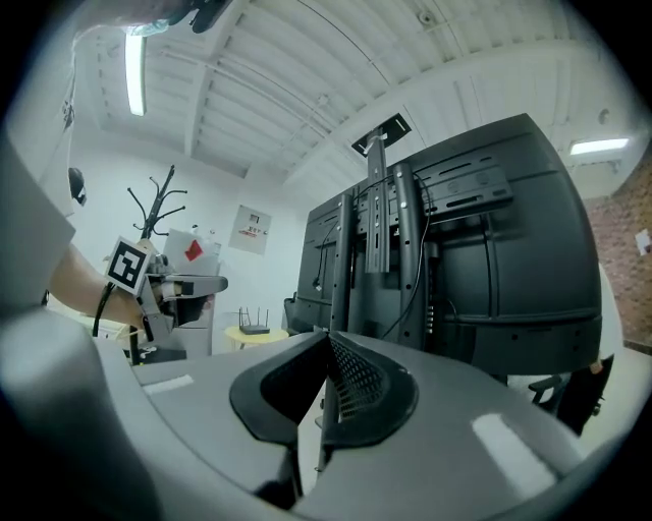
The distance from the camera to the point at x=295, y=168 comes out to 2.0 m.
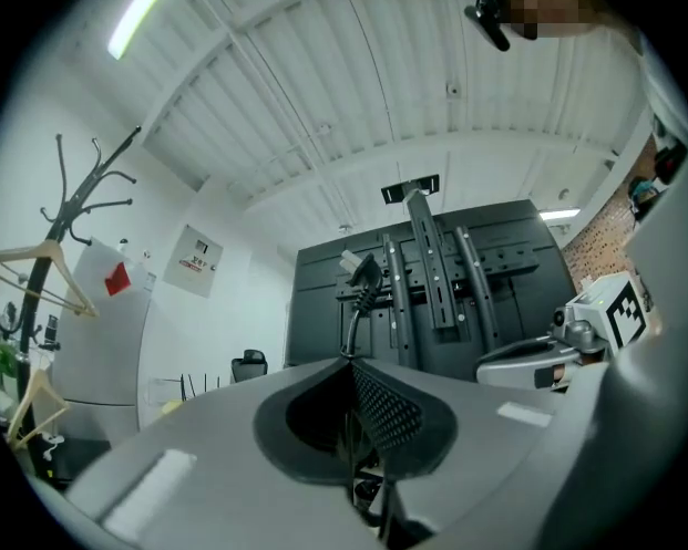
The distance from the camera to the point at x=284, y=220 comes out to 2.4 m.
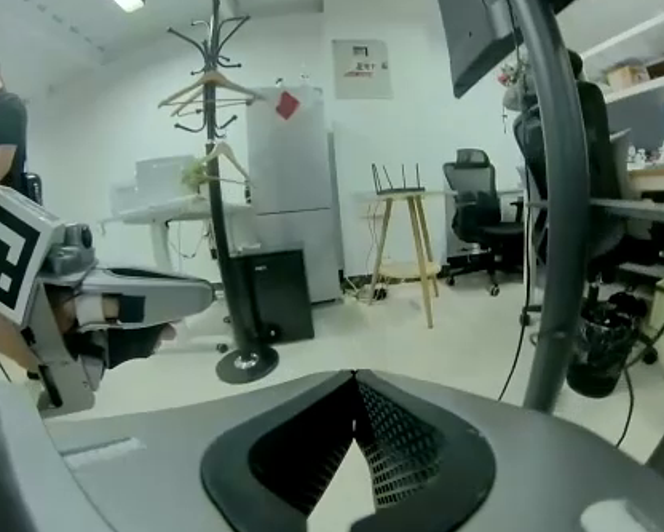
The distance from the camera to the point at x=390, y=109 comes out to 1.7 m.
